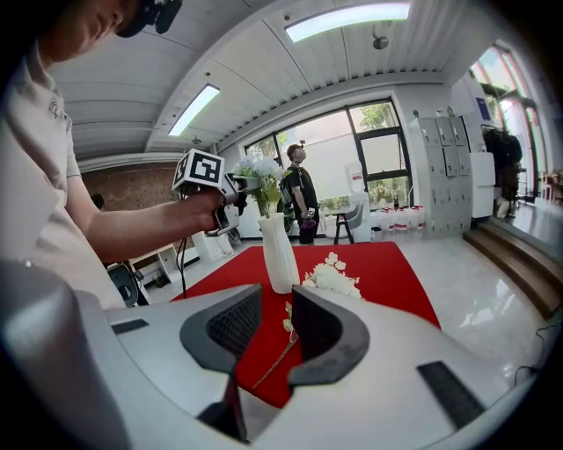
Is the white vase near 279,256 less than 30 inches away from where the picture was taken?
yes
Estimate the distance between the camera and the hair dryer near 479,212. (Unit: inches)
not in the image
